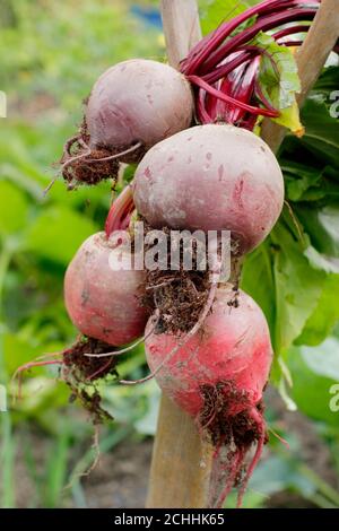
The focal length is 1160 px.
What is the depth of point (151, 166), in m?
0.619
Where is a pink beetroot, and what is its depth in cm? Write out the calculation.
Position in the image: (211, 184)
Endpoints: (136, 173), (283, 194)
Span in the image = √((283 − 136)² + (194 − 173)²) = 148 px
True span ≈ 7.9 cm
Depth = focal length × true span / span in the image = 1160 × 7.9 / 148 = 61.9 cm
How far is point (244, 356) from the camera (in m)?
0.646
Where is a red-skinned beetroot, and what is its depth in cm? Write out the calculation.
Position in the image: (220, 380)
Endpoints: (218, 289), (238, 502)
Span in the image = √((238 − 218)² + (502 − 289)²) = 214 px
True span ≈ 11.9 cm
Depth = focal length × true span / span in the image = 1160 × 11.9 / 214 = 64.5 cm
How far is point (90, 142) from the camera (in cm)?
67.2
